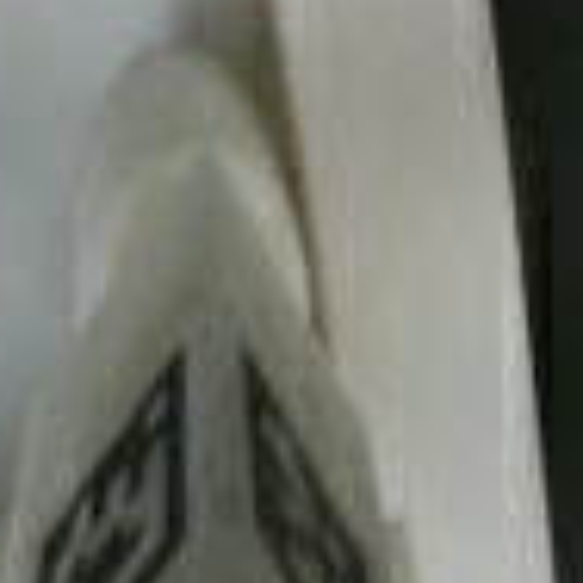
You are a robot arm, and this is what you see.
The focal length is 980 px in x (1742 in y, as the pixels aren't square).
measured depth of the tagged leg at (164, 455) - 4 in
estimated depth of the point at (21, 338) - 6 in
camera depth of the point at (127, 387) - 4 in
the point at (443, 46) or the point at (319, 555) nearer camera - the point at (319, 555)
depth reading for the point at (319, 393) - 4 in
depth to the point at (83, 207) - 6 in
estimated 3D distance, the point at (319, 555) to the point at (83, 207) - 3 in
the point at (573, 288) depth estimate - 7 in
